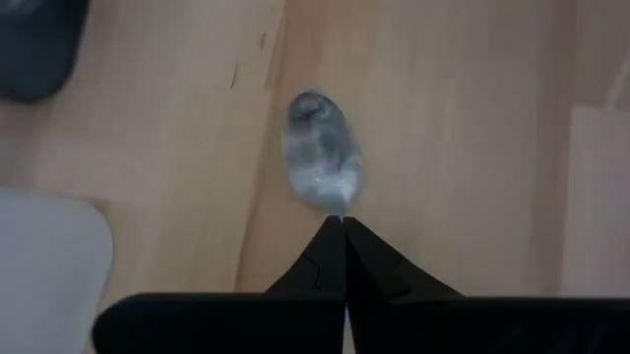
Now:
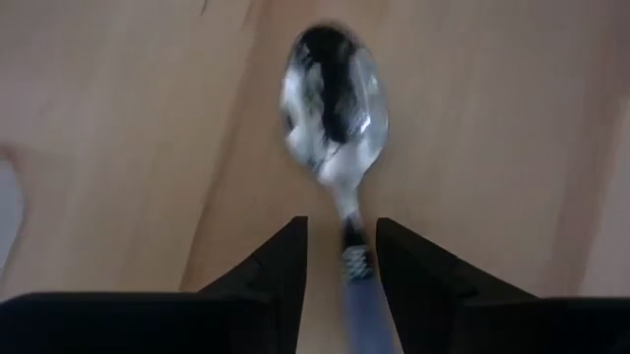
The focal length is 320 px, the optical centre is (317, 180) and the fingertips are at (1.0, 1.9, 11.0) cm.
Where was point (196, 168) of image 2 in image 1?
[238, 206]
